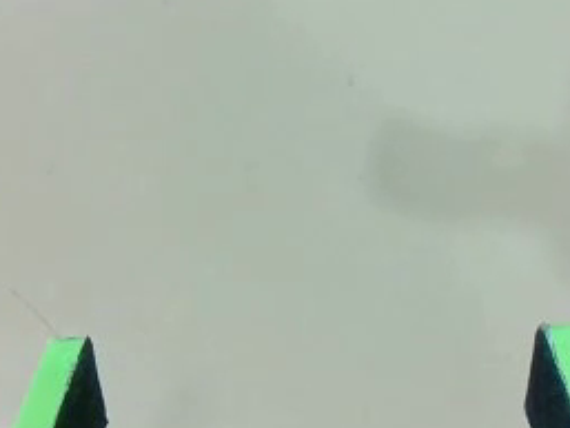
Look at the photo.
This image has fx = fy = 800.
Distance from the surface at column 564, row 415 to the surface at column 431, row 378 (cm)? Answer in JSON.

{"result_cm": 23.1}

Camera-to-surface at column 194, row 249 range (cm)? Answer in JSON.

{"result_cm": 36.2}

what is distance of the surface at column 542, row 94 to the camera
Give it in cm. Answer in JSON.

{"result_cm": 30.1}

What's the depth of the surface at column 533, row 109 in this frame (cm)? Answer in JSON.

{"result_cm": 30.4}

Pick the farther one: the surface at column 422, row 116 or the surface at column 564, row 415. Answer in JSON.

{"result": "surface at column 422, row 116"}

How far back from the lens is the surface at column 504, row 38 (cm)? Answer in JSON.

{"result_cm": 30.3}

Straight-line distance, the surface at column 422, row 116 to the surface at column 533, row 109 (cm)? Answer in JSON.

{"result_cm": 4.5}

